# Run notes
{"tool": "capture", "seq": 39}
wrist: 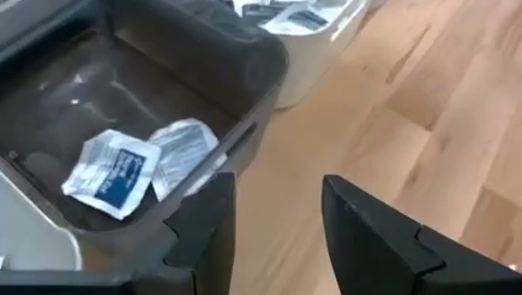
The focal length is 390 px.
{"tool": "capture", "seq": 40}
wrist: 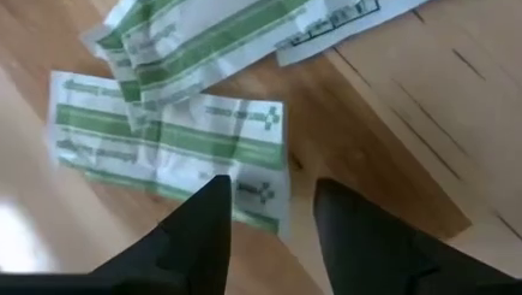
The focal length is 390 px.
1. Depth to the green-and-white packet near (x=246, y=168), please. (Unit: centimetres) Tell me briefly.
In camera coordinates, the green-and-white packet near (x=246, y=168) has a depth of 11.8 cm.
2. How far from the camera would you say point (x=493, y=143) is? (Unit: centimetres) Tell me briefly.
The range from the camera to point (x=493, y=143) is 10.0 cm.
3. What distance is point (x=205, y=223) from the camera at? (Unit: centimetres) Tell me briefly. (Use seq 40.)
Point (x=205, y=223) is at a depth of 7.5 cm.
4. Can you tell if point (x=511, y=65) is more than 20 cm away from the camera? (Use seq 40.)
no
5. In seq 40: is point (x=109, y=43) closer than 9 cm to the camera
no
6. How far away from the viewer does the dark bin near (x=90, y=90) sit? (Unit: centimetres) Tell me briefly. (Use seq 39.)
Relative to the camera, the dark bin near (x=90, y=90) sits at a depth of 28.3 cm.
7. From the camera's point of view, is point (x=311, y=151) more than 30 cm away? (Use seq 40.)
no
